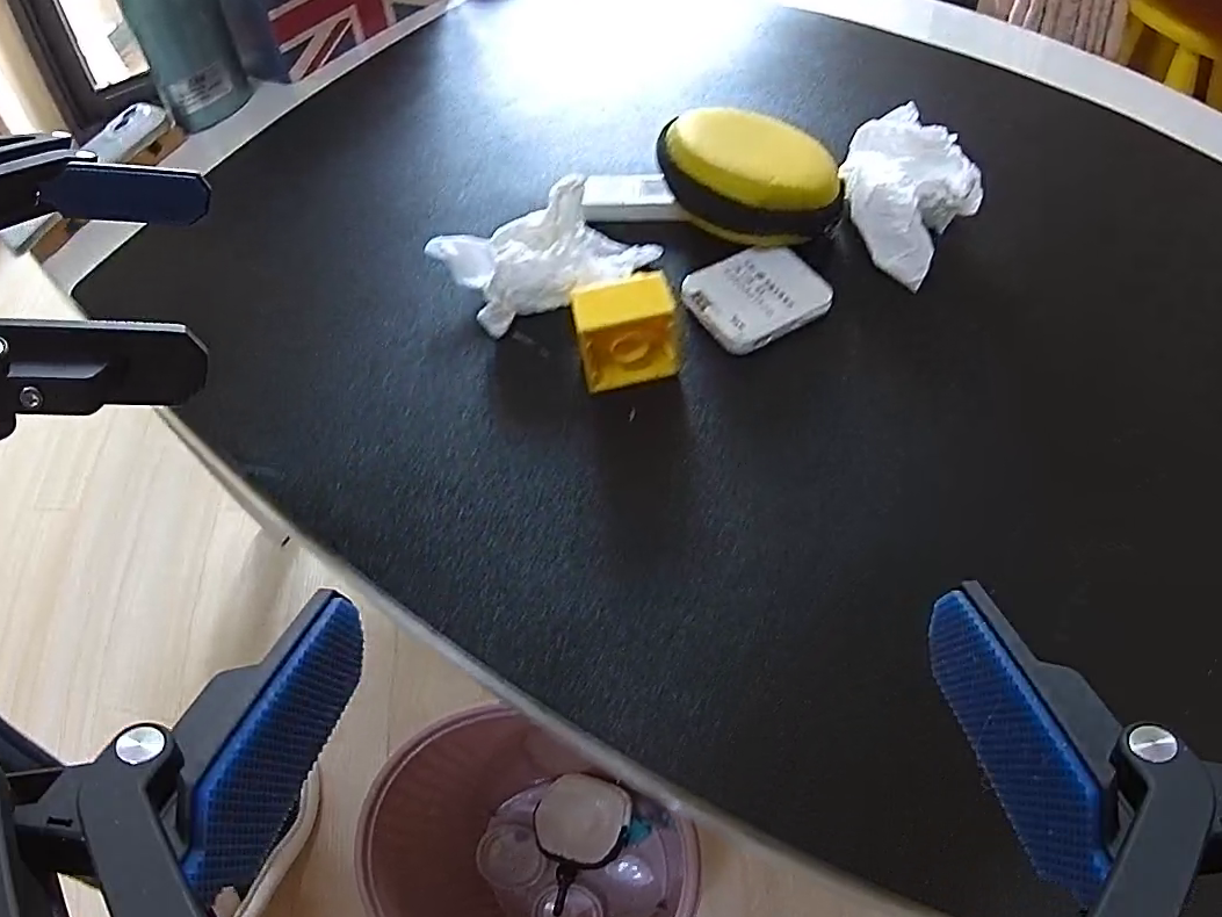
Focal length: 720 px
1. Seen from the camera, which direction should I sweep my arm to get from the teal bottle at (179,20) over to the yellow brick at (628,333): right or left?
right
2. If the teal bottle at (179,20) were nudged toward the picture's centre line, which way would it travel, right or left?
right
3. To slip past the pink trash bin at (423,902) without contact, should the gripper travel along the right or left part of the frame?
right
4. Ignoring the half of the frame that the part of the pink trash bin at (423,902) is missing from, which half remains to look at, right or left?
left
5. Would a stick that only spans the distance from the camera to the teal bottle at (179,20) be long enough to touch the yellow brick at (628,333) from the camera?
yes
